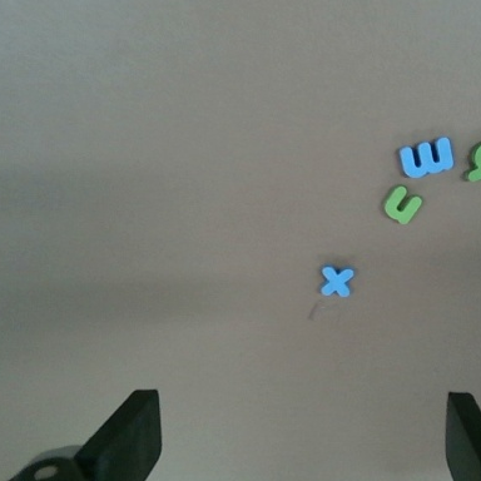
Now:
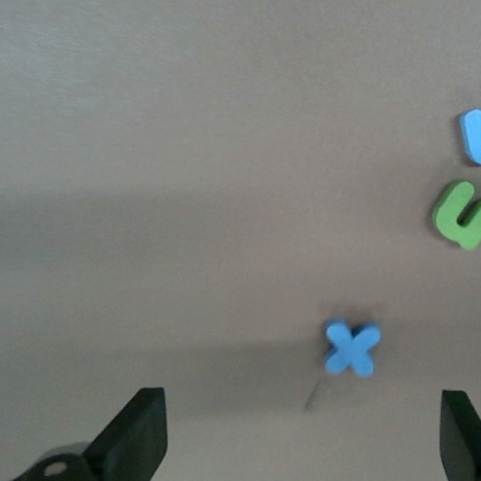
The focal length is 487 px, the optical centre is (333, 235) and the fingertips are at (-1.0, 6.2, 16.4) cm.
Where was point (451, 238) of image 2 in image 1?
[394, 218]
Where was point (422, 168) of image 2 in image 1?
[377, 177]
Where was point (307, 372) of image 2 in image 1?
[309, 295]
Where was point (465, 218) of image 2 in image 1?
[401, 206]
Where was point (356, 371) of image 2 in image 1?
[339, 294]
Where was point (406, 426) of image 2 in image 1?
[370, 327]
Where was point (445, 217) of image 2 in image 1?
[390, 205]
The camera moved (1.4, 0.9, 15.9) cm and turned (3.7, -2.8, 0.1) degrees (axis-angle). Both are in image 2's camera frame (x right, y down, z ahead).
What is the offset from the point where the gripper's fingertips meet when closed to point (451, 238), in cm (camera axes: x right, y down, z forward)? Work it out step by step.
Match in image 1: (394, 218)
Lens distortion: small
With the camera's turn undone = (394, 218) rotated by (-3.7, 2.8, -0.1) degrees = (418, 249)
Parallax in x = 418 - 451 = -33 px
Pixels from centre = 418 - 333 = 85 px
Depth = (focal length * move right - pixels from centre * move ahead) / parallax = (487 * 1.4 - 85 * 15.9) / (-33) = (681.8 - 1351.5) / (-33) = -669.7 / (-33) = 20.3 cm
Right of the camera = (x - centre x) * depth / focal length = (451 - 333) * 20.3 / 487 = 4.9 cm
Down from the camera = (y - centre y) * depth / focal length = (238 - 235) * 20.3 / 487 = 0.1 cm
Offset = (right, down, depth) - fingertips = (4.9, 0.1, 20.3) - (-1.0, 6.2, 16.4) = (5.9, -6.1, 3.9) cm
Between the fingers? no
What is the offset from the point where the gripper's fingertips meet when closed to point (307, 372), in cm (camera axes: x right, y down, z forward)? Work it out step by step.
Match in image 1: (309, 295)
Lens distortion: small
With the camera's turn undone = (309, 295) rotated by (-3.7, 2.8, -0.1) degrees = (333, 327)
Parallax in y = 327 - 372 = -45 px
Pixels from centre = 327 - 235 = 92 px
Depth = (focal length * move down - pixels from centre * move ahead) / parallax = (487 * 0.9 - 92 * 15.9) / (-45) = (438.3 - 1462.8) / (-45) = -1024.5 / (-45) = 22.8 cm
Right of the camera = (x - centre x) * depth / focal length = (307 - 333) * 22.8 / 487 = -1.2 cm
Down from the camera = (y - centre y) * depth / focal length = (372 - 235) * 22.8 / 487 = 6.4 cm
Offset = (right, down, depth) - fingertips = (-1.2, 6.4, 22.8) - (-1.0, 6.2, 16.4) = (-0.2, 0.2, 6.4) cm
Between the fingers? no
